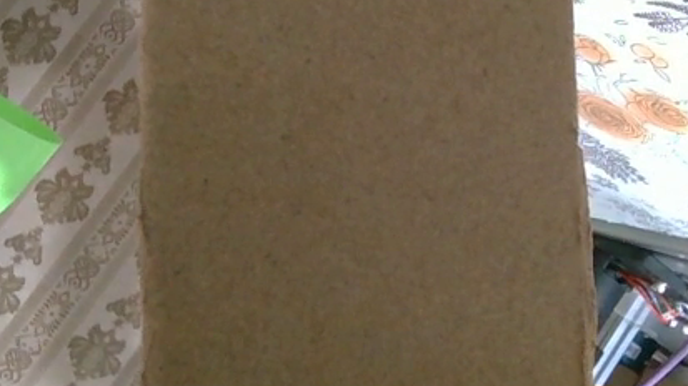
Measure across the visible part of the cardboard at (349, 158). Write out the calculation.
Actual span ~ 4.0 cm
Endpoints: (145, 158), (578, 158)
Span in pixels = 578 - 145 = 433 px
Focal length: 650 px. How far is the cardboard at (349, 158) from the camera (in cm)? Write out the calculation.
Distance from the camera = focal length * actual span / span in pixels = 650 * 4.0 / 433 = 6.0 cm
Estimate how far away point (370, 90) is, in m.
0.061
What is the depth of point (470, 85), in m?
0.062
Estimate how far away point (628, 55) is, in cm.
22.1
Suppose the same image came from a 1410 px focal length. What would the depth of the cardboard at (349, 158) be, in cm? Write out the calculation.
Distance from the camera = focal length * actual span / span in pixels = 1410 * 4.0 / 433 = 13.0 cm
